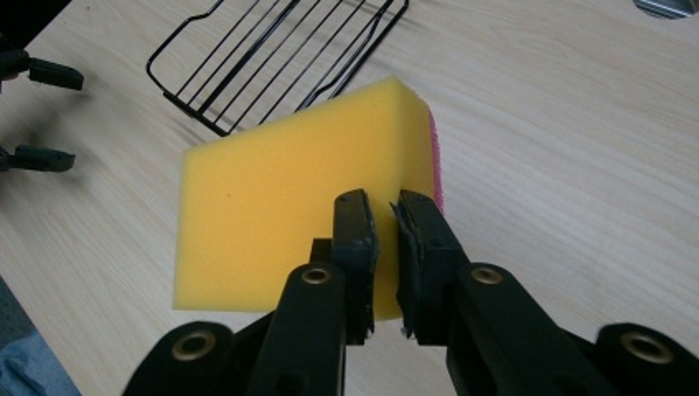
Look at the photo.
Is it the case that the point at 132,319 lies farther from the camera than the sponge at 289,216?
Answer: yes
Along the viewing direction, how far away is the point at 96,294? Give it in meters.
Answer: about 0.300 m
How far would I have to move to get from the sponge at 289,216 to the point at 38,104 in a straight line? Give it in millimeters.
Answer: about 421 mm
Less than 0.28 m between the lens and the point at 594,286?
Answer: yes
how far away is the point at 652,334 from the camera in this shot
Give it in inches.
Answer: about 2.3 in
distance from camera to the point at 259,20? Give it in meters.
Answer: about 0.355 m
